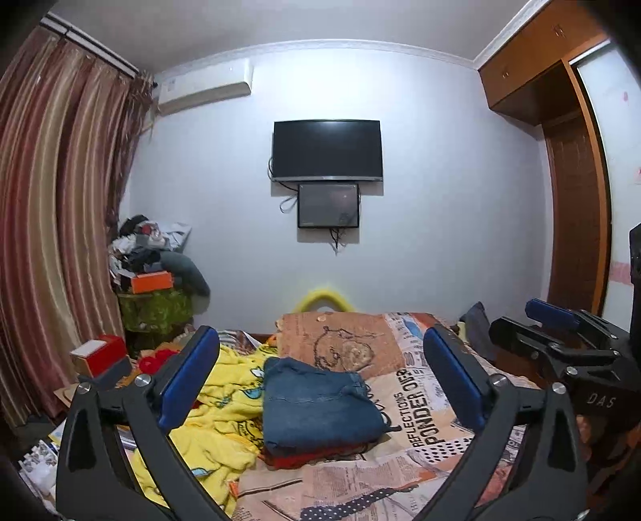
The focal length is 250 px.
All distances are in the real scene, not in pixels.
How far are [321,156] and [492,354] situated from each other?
181.7 centimetres

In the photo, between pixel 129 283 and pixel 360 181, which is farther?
pixel 360 181

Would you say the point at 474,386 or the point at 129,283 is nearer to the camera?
the point at 474,386

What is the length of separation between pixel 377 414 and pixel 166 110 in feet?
7.570

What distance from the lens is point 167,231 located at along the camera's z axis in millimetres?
1452

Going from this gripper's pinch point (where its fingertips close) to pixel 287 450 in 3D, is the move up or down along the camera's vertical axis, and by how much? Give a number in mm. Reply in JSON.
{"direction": "down", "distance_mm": 320}

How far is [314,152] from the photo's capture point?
146.2 centimetres

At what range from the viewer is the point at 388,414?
1.521 feet

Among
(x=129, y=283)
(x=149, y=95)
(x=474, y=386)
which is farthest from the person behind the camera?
(x=149, y=95)

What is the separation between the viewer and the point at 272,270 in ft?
5.369

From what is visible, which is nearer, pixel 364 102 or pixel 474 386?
pixel 474 386

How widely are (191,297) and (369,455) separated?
5.532ft

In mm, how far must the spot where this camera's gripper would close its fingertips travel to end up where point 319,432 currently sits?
376

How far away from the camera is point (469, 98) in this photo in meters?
1.428

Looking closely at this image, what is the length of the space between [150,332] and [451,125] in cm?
255.2

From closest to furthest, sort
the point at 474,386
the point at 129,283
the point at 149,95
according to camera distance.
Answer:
the point at 474,386
the point at 129,283
the point at 149,95

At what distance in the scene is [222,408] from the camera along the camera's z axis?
43.1cm

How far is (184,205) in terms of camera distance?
158.4 cm

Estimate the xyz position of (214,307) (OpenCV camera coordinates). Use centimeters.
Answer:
(-77.9, 36.2, 167.4)

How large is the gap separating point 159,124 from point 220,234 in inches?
45.49

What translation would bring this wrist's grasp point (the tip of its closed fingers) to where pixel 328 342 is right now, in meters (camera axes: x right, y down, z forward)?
(0.026, 0.242, 0.648)

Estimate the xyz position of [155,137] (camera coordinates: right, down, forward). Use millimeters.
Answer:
(-1362, -998, 1512)

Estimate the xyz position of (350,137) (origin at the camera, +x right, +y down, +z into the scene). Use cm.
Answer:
(19.6, -78.3, 144.7)

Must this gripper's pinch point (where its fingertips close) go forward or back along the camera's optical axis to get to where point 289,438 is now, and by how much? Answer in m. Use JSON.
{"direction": "forward", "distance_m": 0.226}

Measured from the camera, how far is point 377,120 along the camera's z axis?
1.430 m

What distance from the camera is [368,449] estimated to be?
37.6 centimetres

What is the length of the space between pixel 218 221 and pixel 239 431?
145.0 centimetres
